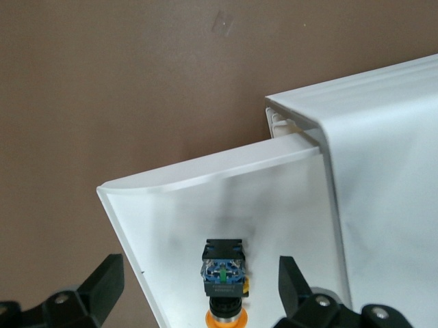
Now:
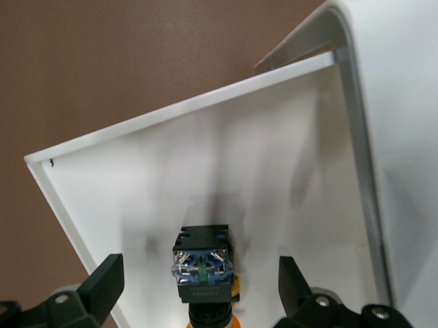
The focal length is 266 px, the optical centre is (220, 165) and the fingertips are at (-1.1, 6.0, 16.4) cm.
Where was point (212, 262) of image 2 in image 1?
[230, 268]
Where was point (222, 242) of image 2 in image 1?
[238, 253]
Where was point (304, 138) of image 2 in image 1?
[299, 184]
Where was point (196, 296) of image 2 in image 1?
[217, 292]
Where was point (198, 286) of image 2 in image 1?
[219, 284]
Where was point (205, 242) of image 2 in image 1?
[226, 253]
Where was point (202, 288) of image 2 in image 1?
[222, 286]
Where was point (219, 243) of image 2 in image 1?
[236, 254]
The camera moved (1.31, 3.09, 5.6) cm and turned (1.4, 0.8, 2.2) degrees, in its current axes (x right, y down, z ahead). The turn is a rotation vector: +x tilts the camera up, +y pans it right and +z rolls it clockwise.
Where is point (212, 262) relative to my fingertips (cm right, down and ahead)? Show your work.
Same point in image 1: (230, 268)
Lens distortion: small
With the camera's turn undone = (230, 268) rotated by (-1.4, -0.8, -2.2) degrees = (230, 275)
Disparity in x = 230 - 212 = 18 px
Pixels from centre = 230 - 220 = 10 px
Depth = (focal length * move right - pixels from centre * move ahead) / disparity = (266 * 1.31 - 10 * 5.6) / 18 = (348.46 - 56) / 18 = 292.46 / 18 = 16.2 cm
Right of the camera = (x - centre x) * depth / focal length = (212 - 220) * 16.2 / 266 = -0.5 cm
Down from the camera = (y - centre y) * depth / focal length = (262 - 165) * 16.2 / 266 = 5.9 cm
Offset = (right, down, depth) - fingertips = (-0.5, 5.9, 16.2) - (-1.1, 6.0, 16.4) = (0.6, -0.1, -0.2) cm
Between the fingers? yes
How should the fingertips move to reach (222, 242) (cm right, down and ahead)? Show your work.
Same point in image 1: (238, 253)
Lens distortion: small
With the camera's turn undone = (238, 253) rotated by (-1.4, -0.8, -2.2) degrees = (238, 259)
Disparity in y = 259 - 242 = 17 px
Pixels from centre = 259 - 165 = 94 px
Depth = (focal length * move down - pixels from centre * move ahead) / disparity = (266 * 3.09 - 94 * 5.6) / 17 = (821.94 - 526.4) / 17 = 295.54 / 17 = 17.4 cm
Right of the camera = (x - centre x) * depth / focal length = (222 - 220) * 17.4 / 266 = 0.1 cm
Down from the camera = (y - centre y) * depth / focal length = (242 - 165) * 17.4 / 266 = 5.0 cm
Offset = (right, down, depth) - fingertips = (0.1, 5.0, 17.4) - (-1.1, 6.0, 16.4) = (1.2, -1.0, 1.0) cm
Between the fingers? maybe
